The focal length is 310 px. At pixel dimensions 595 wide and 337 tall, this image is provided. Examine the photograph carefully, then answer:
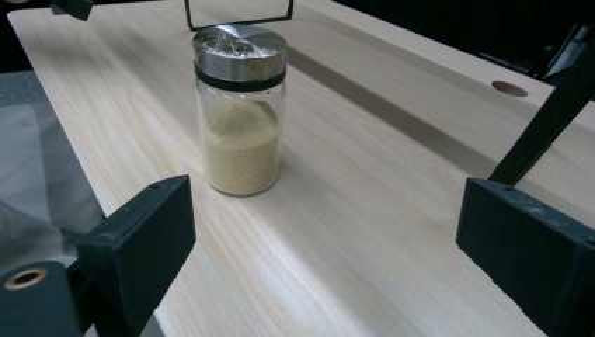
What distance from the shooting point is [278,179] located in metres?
0.300

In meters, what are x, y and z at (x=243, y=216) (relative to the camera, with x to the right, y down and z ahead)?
(-0.045, 0.041, 0.259)

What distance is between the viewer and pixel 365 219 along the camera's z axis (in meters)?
0.274

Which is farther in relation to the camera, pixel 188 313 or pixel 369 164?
pixel 369 164

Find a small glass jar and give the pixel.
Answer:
(240, 113)

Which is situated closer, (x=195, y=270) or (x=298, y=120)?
(x=195, y=270)

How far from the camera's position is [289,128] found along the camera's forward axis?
0.370 metres

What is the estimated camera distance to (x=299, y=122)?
1.252 feet

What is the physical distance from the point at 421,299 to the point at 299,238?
101 millimetres

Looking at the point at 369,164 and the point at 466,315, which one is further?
the point at 369,164

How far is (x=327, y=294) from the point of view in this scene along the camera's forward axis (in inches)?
8.50

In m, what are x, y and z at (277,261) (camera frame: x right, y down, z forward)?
(-0.015, 0.071, 0.231)

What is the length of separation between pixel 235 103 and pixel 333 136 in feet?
0.533

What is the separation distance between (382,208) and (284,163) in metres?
0.108

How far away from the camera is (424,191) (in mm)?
313

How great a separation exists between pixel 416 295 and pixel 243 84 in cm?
20.1

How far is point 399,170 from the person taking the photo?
33.3 centimetres

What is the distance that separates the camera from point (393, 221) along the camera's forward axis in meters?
0.277
